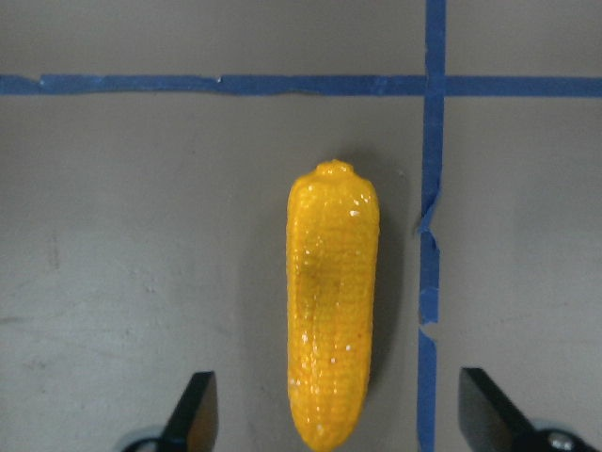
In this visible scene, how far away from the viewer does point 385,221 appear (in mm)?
217

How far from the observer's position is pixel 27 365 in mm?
225

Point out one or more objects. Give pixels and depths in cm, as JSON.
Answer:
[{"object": "cob", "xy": [332, 319], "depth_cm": 18.5}]

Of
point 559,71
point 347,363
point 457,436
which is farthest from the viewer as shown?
point 457,436

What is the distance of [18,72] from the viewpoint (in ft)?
0.684

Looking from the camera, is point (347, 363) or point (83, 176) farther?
point (83, 176)

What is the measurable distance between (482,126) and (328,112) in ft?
0.247

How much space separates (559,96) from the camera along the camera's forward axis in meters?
0.210

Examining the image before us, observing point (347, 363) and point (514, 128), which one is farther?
point (514, 128)

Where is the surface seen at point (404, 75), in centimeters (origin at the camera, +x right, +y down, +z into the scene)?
(4.7, -7.1, 20.9)

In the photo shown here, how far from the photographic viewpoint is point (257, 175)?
0.703 ft

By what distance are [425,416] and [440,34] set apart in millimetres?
193

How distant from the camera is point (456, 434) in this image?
229 mm

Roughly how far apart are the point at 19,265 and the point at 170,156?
96 mm

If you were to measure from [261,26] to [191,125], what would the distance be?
58mm

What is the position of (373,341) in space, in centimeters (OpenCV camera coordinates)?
(3.5, 6.1, 22.4)

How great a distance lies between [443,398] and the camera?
8.95 inches

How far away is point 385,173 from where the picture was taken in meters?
0.214
